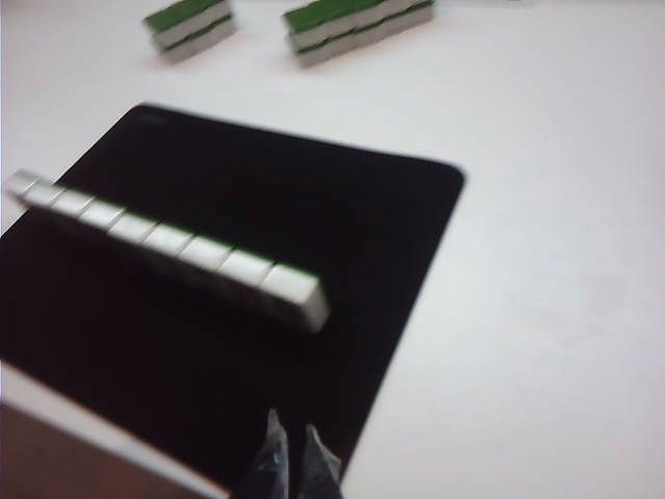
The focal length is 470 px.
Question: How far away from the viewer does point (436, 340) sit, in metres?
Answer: It's roughly 0.296 metres from the lens.

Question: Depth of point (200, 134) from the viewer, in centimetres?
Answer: Roughly 46.0 centimetres.

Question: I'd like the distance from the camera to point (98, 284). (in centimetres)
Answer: Maybe 36.7 centimetres.

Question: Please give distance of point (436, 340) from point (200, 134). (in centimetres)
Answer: Somewhere around 30.6 centimetres.

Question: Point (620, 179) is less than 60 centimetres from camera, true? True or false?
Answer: true

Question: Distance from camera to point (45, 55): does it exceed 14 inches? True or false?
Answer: true

